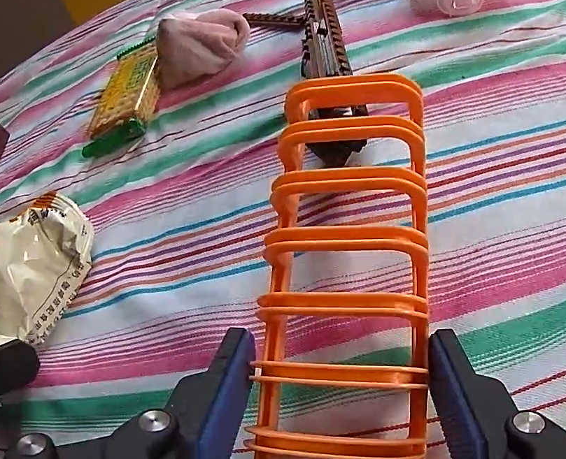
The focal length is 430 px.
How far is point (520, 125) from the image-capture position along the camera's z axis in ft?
0.524

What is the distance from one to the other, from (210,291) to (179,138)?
0.109m

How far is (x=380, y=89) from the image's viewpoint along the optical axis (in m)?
0.134

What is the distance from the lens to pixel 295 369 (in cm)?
10.9

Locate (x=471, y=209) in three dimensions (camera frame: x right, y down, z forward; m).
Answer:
(0.069, -0.007, 0.148)

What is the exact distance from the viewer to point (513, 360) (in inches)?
4.47

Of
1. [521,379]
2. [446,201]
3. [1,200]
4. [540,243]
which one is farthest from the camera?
[1,200]

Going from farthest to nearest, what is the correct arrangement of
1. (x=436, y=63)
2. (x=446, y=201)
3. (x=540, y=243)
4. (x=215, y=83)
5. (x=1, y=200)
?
(x=1, y=200), (x=215, y=83), (x=436, y=63), (x=446, y=201), (x=540, y=243)

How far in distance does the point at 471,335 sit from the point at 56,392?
0.178 metres

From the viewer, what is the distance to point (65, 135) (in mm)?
305

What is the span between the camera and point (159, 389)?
6.06 inches

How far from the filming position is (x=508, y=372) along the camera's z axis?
0.112 m

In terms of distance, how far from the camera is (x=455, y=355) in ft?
0.307

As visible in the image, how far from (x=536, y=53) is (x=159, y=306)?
0.218 meters

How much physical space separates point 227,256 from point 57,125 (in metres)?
0.243

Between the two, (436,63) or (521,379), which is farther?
(436,63)

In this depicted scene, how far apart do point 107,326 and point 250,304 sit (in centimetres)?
7.3

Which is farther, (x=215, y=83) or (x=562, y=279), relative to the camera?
(x=215, y=83)

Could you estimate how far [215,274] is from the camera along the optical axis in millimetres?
175

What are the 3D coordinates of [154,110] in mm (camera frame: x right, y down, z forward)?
(-87, -79, 273)

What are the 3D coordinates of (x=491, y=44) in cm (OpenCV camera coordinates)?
(10.8, -9.9, 19.3)

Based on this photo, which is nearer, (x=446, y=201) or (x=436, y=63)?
(x=446, y=201)

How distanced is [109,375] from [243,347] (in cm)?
9.1
